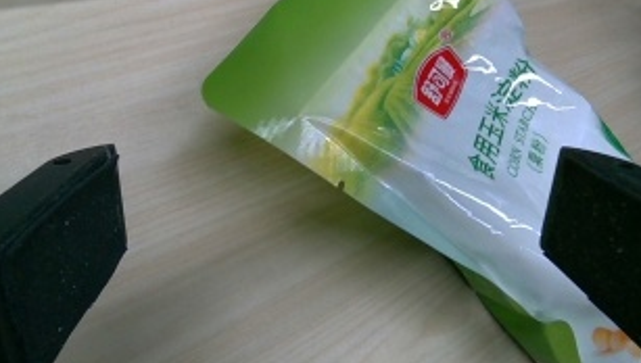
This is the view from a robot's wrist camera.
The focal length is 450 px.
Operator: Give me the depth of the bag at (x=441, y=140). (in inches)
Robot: Measured from the camera, the bag at (x=441, y=140) is 6.3 in away.
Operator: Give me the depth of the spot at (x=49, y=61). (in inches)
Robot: Measured from the camera, the spot at (x=49, y=61) is 5.7 in away.
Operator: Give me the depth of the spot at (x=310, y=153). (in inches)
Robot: Measured from the camera, the spot at (x=310, y=153) is 5.3 in away.
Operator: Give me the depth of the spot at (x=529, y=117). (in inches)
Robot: Measured from the camera, the spot at (x=529, y=117) is 7.1 in away.
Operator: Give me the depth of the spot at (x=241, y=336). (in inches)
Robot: Measured from the camera, the spot at (x=241, y=336) is 5.6 in away.
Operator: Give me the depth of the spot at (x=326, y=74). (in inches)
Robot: Measured from the camera, the spot at (x=326, y=74) is 5.6 in away.
